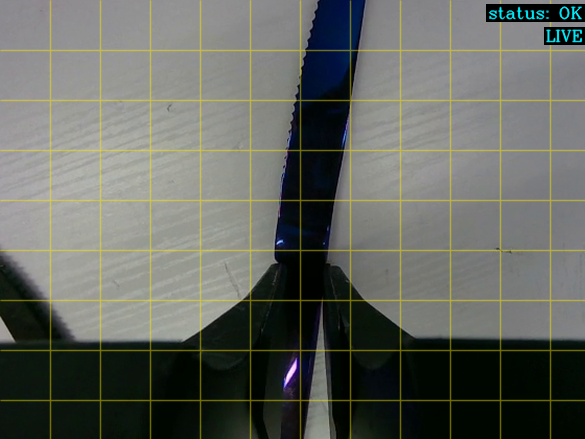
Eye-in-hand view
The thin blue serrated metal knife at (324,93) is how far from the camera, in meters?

0.135 m

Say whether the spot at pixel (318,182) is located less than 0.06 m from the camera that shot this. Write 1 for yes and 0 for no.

0

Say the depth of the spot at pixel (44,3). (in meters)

0.139 m

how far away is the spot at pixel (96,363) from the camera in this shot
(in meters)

0.034 m

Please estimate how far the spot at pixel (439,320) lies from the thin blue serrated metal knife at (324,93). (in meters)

0.091 m

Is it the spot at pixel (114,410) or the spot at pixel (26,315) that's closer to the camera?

the spot at pixel (114,410)

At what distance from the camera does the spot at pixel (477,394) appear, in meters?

0.031 m

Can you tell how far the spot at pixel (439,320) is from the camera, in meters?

0.149 m

